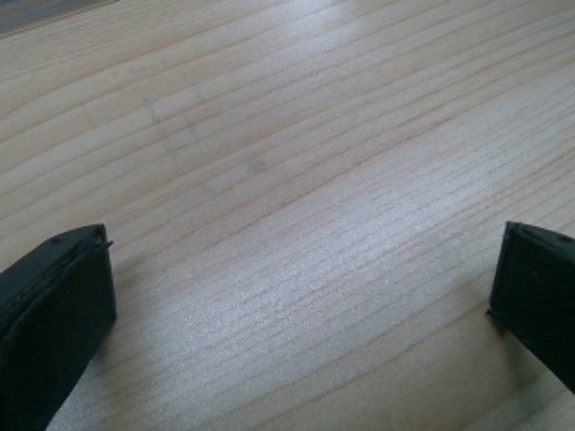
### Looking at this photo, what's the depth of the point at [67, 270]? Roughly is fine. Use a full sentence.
The photo places the point at [67, 270] at a depth of 7 centimeters.

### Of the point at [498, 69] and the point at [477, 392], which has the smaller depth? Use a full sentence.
Between the point at [498, 69] and the point at [477, 392], the one that comes first in depth is the point at [477, 392].

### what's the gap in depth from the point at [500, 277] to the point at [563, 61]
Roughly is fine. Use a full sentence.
From the viewpoint, the point at [563, 61] is farther than the point at [500, 277] by approximately 5 centimeters.

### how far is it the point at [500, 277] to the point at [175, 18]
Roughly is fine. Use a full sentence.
The real-world distance between the point at [500, 277] and the point at [175, 18] is approximately 13 centimeters.

